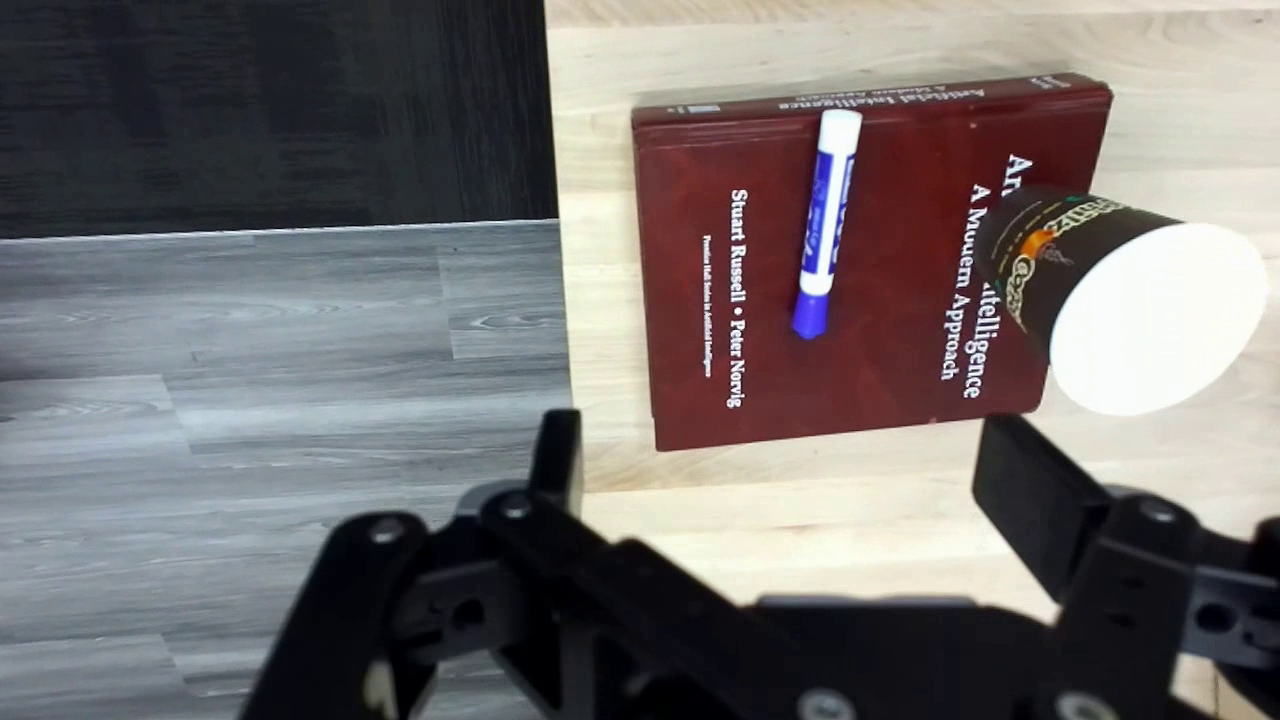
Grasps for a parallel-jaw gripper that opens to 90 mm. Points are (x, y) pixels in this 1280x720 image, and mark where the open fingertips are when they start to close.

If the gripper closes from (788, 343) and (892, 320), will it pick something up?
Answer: No

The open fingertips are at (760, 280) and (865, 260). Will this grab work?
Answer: Yes

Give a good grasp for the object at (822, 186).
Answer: [[784, 227], [853, 229]]

